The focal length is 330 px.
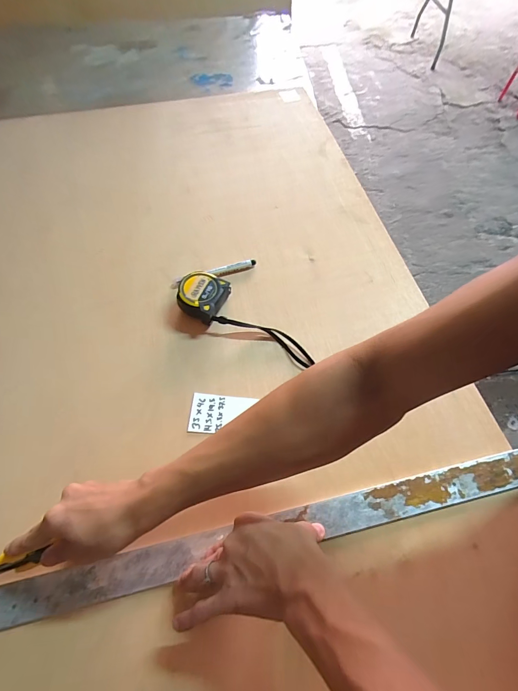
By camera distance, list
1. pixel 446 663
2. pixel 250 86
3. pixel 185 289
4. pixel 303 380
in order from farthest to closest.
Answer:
pixel 250 86 > pixel 185 289 > pixel 446 663 > pixel 303 380

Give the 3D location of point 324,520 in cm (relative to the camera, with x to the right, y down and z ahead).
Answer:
(7.3, 19.7, 37.5)

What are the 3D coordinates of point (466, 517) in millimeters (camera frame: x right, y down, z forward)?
(237, 196, 381)

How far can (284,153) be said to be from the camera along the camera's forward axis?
0.697 metres

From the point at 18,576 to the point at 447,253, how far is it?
6.224 ft

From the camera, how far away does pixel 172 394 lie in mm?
444

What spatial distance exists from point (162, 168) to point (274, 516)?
64.6cm

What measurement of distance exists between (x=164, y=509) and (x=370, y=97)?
2839 millimetres

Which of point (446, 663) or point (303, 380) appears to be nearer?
point (303, 380)

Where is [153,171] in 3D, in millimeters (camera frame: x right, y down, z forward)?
(-206, -340, 651)

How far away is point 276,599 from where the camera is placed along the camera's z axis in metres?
0.255

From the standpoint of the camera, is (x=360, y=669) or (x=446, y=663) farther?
(x=446, y=663)

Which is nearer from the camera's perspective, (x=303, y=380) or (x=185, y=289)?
(x=303, y=380)

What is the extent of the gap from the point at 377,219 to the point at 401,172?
1.629 m

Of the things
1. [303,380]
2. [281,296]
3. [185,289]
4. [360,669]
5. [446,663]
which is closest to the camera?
[360,669]

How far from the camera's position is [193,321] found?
49.5 centimetres

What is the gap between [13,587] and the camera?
1.112 feet

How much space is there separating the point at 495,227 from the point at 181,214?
6.096ft

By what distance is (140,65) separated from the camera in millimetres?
873

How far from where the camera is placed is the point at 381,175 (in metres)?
1.908

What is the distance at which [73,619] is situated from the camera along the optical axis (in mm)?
328

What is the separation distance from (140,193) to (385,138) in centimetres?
205.9

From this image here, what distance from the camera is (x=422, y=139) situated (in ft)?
6.830
